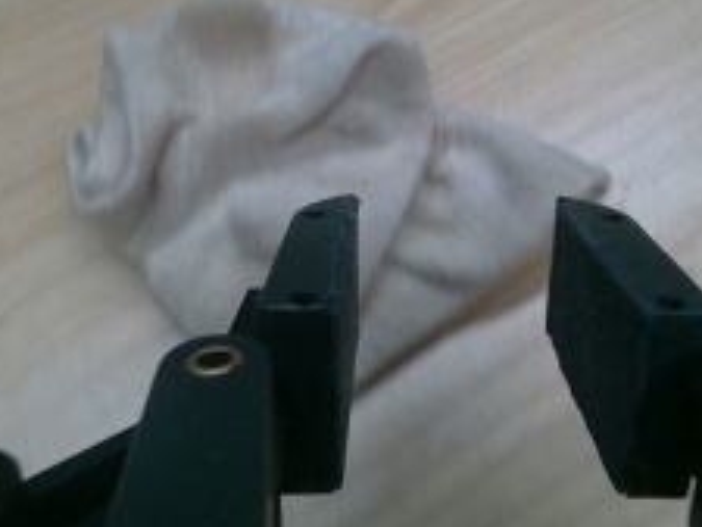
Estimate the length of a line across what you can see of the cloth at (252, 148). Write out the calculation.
Physical size: about 9.2 cm
Edge pixels: (106, 42), (467, 304)
Apparent size = sqrt((467 - 106)^2 + (304 - 42)^2) = 446 px
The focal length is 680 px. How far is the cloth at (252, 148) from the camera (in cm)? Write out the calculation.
Distance from the camera = focal length * physical size / apparent size = 680 * 9.2 / 446 = 14.0 cm
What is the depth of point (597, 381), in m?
0.084
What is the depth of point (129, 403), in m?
0.137
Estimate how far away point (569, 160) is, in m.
0.148
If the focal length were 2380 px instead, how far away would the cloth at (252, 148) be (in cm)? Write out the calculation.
Distance from the camera = focal length * physical size / apparent size = 2380 * 9.2 / 446 = 49.1 cm
